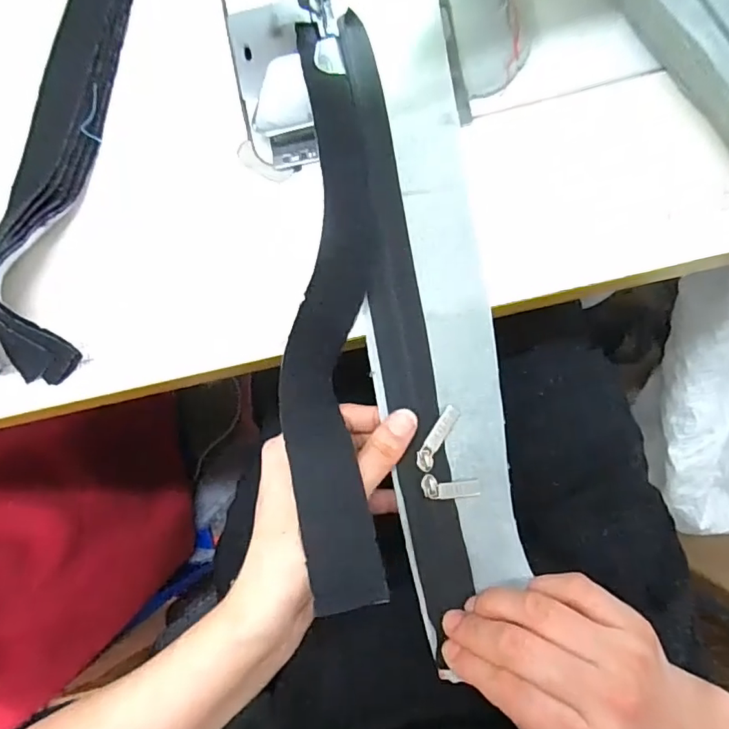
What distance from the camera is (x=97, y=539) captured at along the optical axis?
68.8cm

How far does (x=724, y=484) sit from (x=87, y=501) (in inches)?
32.51

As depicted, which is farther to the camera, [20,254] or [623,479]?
[623,479]

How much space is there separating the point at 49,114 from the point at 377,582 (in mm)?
369

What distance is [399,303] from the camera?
1.027 feet

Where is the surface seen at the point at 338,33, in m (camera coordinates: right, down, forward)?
(-0.017, -0.217, 0.341)

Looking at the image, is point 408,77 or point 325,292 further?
point 408,77

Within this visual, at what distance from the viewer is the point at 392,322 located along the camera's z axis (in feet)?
1.023

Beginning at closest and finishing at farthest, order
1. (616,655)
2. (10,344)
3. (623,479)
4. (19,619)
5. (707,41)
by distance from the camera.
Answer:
(616,655), (707,41), (10,344), (623,479), (19,619)

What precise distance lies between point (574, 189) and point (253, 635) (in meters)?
0.310

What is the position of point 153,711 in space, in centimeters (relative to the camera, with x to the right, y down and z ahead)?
(-10.0, 16.5, 24.7)

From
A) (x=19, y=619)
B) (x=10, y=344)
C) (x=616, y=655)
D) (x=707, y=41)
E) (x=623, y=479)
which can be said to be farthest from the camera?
(x=19, y=619)

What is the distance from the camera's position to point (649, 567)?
41.8cm

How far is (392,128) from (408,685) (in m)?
0.340

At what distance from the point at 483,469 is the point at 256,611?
15.2cm

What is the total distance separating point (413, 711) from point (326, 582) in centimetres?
12.1

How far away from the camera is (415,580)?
289 millimetres

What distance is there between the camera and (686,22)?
28.2cm

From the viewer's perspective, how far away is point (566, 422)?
1.441 ft

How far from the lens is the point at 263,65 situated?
13.89 inches

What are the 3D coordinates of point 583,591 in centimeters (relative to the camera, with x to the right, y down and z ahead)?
(10.7, 11.0, 25.2)

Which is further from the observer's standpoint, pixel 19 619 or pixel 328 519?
pixel 19 619

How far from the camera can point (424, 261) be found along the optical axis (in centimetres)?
31.9
